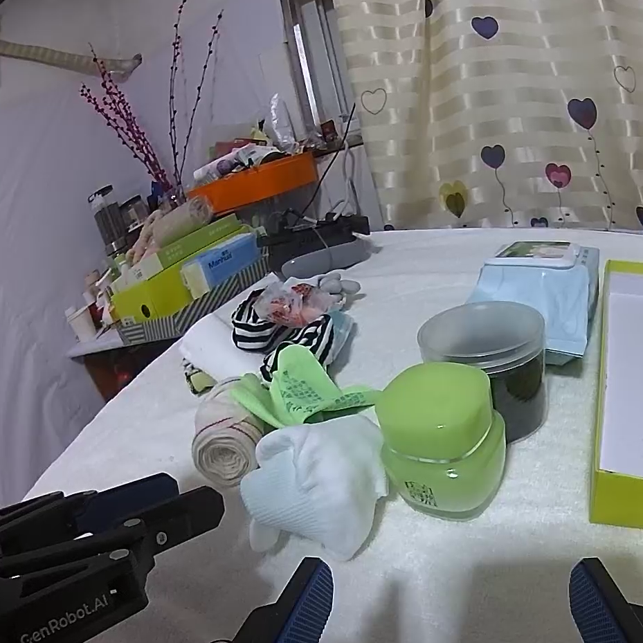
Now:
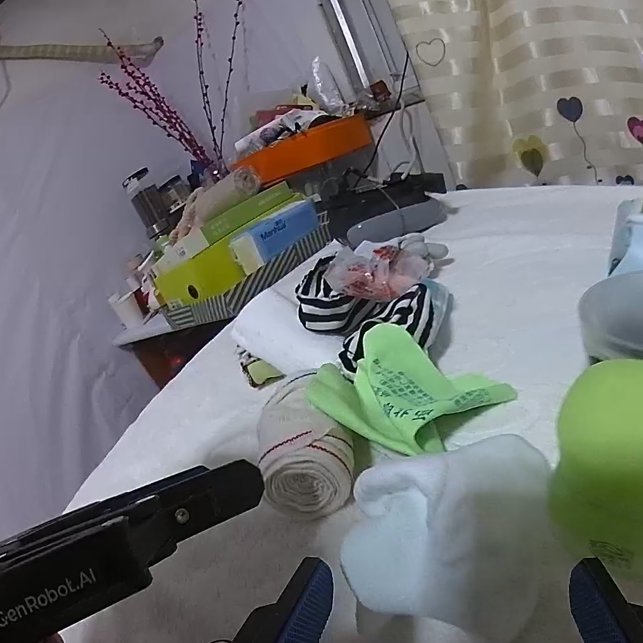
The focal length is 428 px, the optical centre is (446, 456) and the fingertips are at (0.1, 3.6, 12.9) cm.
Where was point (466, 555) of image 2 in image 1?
[318, 484]
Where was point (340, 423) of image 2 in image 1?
[255, 414]
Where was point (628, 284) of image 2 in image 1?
[462, 312]
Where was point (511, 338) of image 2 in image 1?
[394, 358]
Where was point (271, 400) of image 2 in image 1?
[206, 398]
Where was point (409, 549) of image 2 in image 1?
[282, 481]
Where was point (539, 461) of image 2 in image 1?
[376, 433]
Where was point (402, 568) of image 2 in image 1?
[277, 494]
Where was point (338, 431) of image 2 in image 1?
[252, 420]
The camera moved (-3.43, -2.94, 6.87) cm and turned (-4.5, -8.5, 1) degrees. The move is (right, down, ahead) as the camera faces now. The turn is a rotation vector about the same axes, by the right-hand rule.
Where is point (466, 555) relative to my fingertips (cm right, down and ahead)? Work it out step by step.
Same point in image 1: (318, 484)
Lens distortion: small
Without the rotation = (318, 484) rotated by (4.5, 8.5, -1) degrees = (385, 452)
Parallax in y = 452 - 555 = -103 px
Pixels from centre = 452 - 456 = -4 px
Depth = (focal length * move down - pixels from centre * move ahead) / parallax = (428 * (-2.94) - (-4) * 6.87) / (-103) = (-1258.32 - (-27.48)) / (-103) = -1230.84 / (-103) = 11.9 cm
Right of the camera = (x - centre x) * depth / focal length = (466 - 446) * 11.9 / 428 = 0.6 cm
Down from the camera = (y - centre y) * depth / focal length = (555 - 456) * 11.9 / 428 = 2.8 cm
Offset = (right, down, depth) - fingertips = (0.6, 2.8, 11.9) - (0.1, 3.6, 12.9) = (0.5, -0.8, -1.0) cm
Is that point where the fingertips would close? maybe
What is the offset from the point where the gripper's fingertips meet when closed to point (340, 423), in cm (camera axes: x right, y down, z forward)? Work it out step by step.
Same point in image 1: (255, 414)
Lens distortion: too large to triangulate
Depth: about 19.3 cm
Right of the camera = (x - centre x) * depth / focal length = (340 - 446) * 19.3 / 428 = -4.8 cm
Down from the camera = (y - centre y) * depth / focal length = (423 - 456) * 19.3 / 428 = -1.5 cm
Offset = (right, down, depth) - fingertips = (-4.8, -1.5, 19.3) - (0.1, 3.6, 12.9) = (-4.9, -5.1, 6.4) cm
Is that point where the fingertips would close? no
